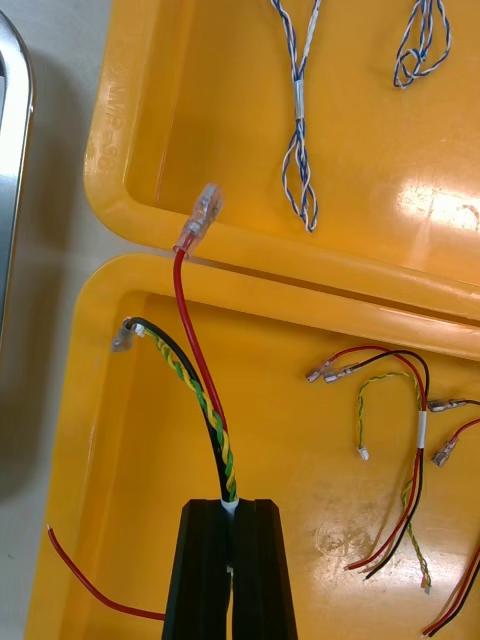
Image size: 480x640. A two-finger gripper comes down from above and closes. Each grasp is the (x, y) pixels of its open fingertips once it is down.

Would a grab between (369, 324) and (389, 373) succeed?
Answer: No

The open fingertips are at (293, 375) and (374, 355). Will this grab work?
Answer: No

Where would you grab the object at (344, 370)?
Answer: [[332, 337], [347, 388]]

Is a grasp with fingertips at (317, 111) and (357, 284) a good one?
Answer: No

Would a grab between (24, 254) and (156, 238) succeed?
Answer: No

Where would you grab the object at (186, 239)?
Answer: [[153, 224], [220, 264]]

